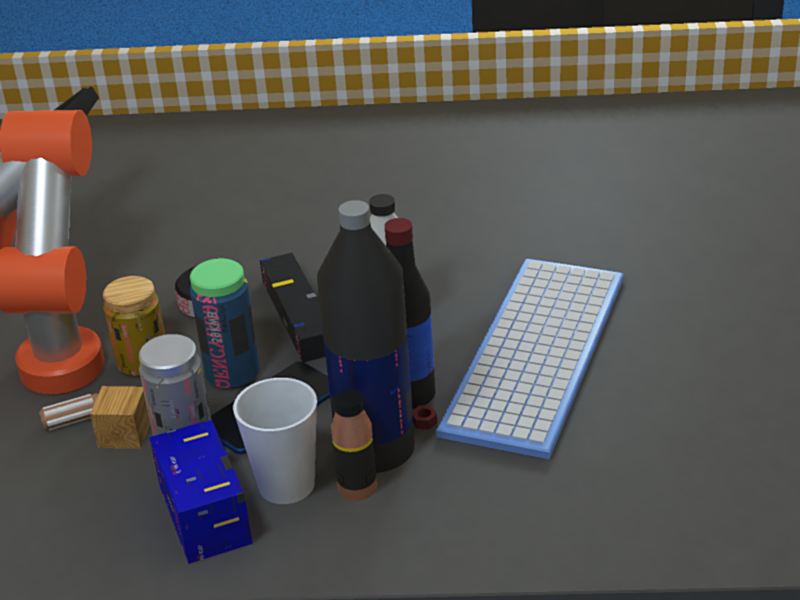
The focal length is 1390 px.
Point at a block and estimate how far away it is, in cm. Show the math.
Position in the image: (120, 417)
Edges: (120, 386), (120, 447)
Apparent size = 447 - 386 = 61 px
Real size ~ 6.9 cm
Depth = focal length * real size / apparent size = 1390 * 6.9 / 61 = 157.2 cm
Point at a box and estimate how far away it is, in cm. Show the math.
Position in the image: (201, 491)
Edges: (181, 428), (222, 552)
Apparent size = sqrt((222 - 181)**2 + (552 - 428)**2) = 131 px
Real size ~ 14.2 cm
Depth = focal length * real size / apparent size = 1390 * 14.2 / 131 = 150.7 cm
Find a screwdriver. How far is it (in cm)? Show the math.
Position in the image: (67, 412)
Edges: (41, 420), (93, 405)
Apparent size = sqrt((93 - 41)**2 + (420 - 405)**2) = 54 px
Real size ~ 6.0 cm
Depth = focal length * real size / apparent size = 1390 * 6.0 / 54 = 154.4 cm
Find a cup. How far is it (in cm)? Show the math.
Position in the image: (284, 447)
Edges: (275, 378), (275, 502)
Apparent size = 502 - 378 = 124 px
Real size ~ 13.2 cm
Depth = focal length * real size / apparent size = 1390 * 13.2 / 124 = 148.0 cm
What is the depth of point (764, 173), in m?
1.986
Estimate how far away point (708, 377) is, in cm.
161.7
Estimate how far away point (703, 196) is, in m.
1.944
